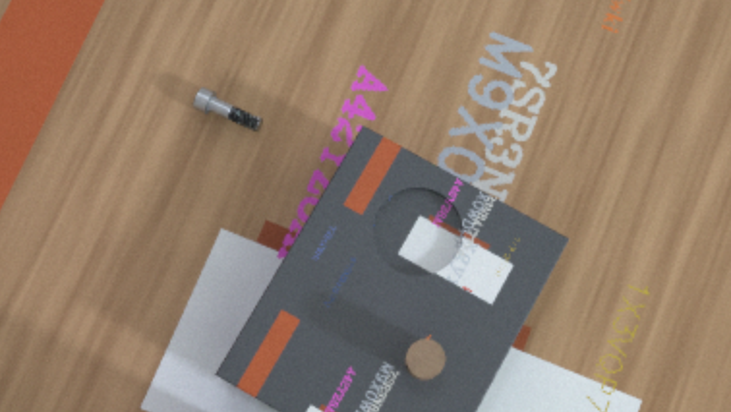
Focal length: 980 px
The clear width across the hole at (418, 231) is 2.6 centimeters.
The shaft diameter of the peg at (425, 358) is 1.1 centimeters.
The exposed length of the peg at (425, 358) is 1.4 centimeters.
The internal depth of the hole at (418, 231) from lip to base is 0.3 centimeters.
